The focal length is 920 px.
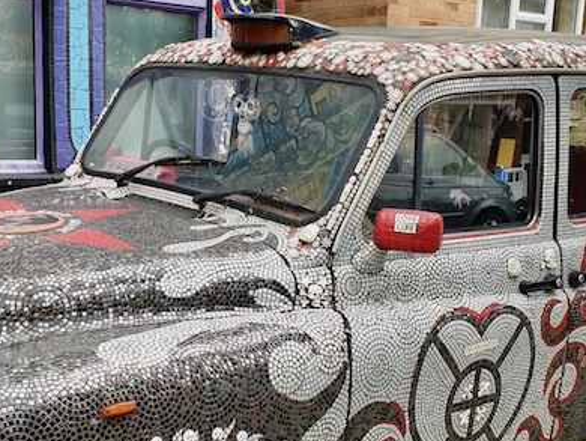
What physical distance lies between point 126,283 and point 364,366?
773 mm

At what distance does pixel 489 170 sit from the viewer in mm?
3431

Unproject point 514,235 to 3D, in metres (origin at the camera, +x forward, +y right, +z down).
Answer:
(3.45, 0.81, 0.06)

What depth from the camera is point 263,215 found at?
3.06 m

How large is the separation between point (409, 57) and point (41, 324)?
5.04ft

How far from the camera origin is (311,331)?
2.73 metres

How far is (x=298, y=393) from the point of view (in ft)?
8.65

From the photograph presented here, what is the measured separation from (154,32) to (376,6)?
2218 millimetres

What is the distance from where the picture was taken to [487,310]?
127 inches

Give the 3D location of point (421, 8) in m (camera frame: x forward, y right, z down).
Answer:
(8.75, 1.17, -1.94)

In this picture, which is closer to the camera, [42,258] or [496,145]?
[42,258]

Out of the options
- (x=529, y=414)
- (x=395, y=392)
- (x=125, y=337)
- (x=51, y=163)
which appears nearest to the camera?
(x=125, y=337)

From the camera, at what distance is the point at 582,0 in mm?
10533

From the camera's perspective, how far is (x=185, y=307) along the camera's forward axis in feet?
8.76

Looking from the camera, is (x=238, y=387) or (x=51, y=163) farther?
(x=51, y=163)

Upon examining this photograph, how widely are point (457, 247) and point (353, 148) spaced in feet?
1.78

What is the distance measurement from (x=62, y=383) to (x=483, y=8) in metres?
8.14

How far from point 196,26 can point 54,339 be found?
221 inches

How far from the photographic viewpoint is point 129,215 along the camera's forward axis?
3.20 metres

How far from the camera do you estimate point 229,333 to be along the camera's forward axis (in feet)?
8.51

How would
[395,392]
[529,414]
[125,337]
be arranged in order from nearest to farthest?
[125,337] < [395,392] < [529,414]

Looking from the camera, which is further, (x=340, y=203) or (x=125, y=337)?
(x=340, y=203)

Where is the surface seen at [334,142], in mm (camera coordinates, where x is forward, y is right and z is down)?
(3095, 135, -257)
